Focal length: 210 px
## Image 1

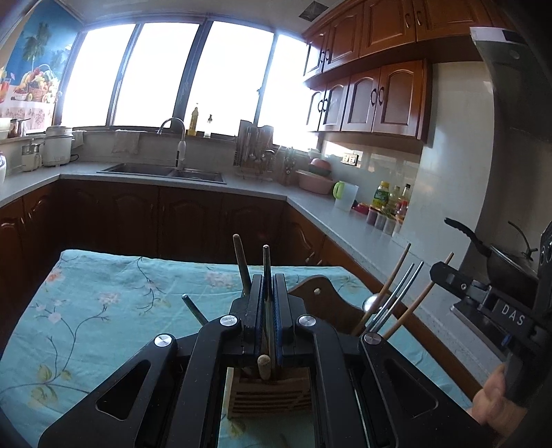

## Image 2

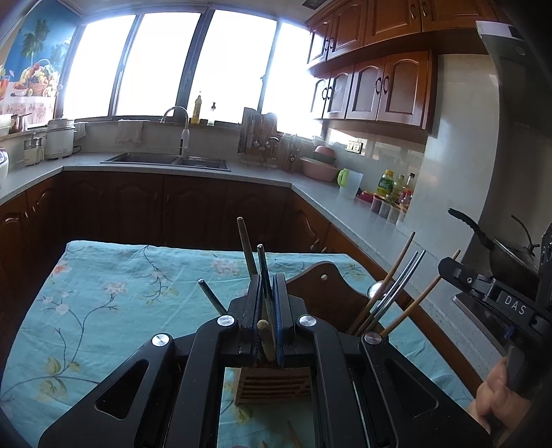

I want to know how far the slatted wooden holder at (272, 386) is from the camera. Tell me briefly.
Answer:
17.2cm or so.
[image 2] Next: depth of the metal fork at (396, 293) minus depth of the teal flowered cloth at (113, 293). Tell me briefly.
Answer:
-11.5cm.
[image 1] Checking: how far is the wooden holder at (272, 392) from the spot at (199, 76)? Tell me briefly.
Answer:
Close to 200.4cm.
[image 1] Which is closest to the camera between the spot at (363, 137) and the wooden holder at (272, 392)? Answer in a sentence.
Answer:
The wooden holder at (272, 392) is the nearer one.
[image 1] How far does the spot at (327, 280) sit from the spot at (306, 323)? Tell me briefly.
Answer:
12.5cm or so.
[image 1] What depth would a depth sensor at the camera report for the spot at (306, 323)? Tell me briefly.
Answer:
Approximately 7.6cm.
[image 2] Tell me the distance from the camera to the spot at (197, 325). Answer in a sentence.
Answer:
The spot at (197, 325) sits about 30.1cm away.
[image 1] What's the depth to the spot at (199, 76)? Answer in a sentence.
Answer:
It's 142.2cm away.
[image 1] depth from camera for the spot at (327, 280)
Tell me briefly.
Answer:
Depth: 19.2cm.
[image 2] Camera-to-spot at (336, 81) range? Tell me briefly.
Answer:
120.0cm or so.
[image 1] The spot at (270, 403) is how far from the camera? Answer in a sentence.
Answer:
It's roughly 16.2cm from the lens.
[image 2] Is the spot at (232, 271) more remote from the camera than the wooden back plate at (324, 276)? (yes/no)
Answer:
yes
